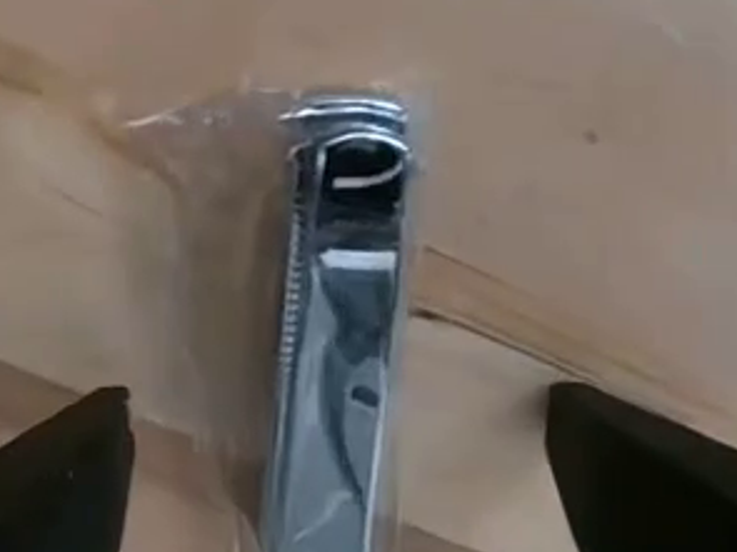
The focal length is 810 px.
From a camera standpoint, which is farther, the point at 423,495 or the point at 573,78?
the point at 423,495

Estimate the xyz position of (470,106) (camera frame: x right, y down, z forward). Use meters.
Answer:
(0.010, -0.017, 0.084)

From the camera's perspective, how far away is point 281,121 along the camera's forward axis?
8.5cm

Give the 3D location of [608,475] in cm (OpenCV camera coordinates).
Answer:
(2.7, 2.2, 9.4)

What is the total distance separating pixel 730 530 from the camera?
0.075 m

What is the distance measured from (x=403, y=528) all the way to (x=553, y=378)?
0.034 m

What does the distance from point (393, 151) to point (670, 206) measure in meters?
0.031

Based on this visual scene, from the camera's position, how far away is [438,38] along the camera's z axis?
0.080 m

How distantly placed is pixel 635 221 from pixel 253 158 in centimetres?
4.2

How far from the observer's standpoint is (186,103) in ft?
0.274

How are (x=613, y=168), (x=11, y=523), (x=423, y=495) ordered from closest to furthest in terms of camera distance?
(x=11, y=523) < (x=613, y=168) < (x=423, y=495)

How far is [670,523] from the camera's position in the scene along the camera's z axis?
0.083 m

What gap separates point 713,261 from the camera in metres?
0.095

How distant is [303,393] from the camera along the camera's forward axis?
3.92 inches

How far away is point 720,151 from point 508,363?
0.112ft

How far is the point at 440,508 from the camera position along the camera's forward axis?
118mm

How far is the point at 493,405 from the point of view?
4.22 inches

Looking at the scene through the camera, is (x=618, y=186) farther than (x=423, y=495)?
No

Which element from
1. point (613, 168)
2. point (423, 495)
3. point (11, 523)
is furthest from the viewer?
point (423, 495)

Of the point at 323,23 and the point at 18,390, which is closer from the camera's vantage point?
the point at 323,23

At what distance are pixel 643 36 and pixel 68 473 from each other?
0.070 metres

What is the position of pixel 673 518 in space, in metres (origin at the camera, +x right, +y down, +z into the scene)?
(0.029, 0.024, 0.083)
